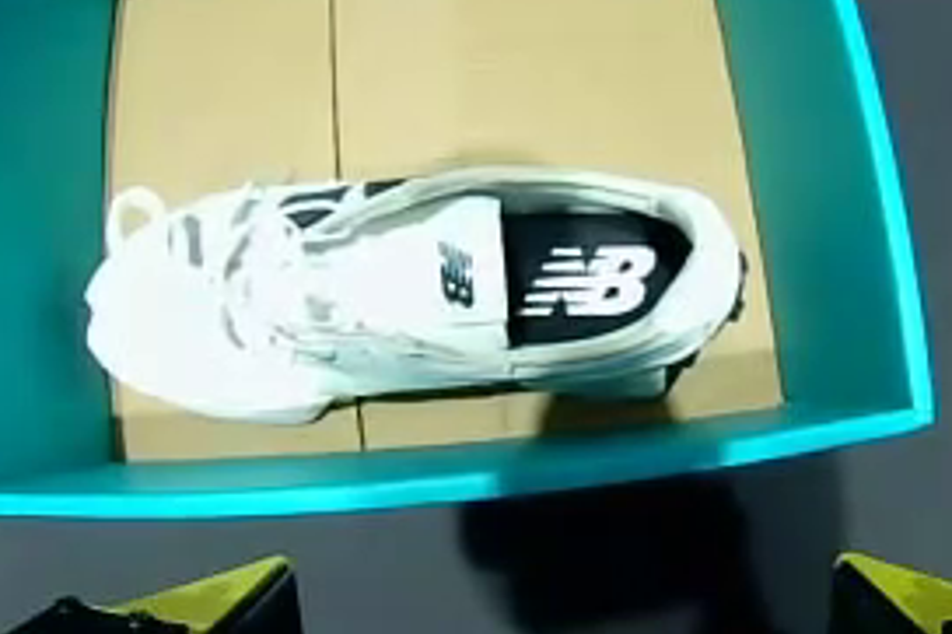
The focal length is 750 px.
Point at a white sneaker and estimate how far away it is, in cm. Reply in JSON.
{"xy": [414, 288], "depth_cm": 25.8}
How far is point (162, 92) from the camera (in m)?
0.36
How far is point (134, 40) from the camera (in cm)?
36.5
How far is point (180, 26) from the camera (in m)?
0.37
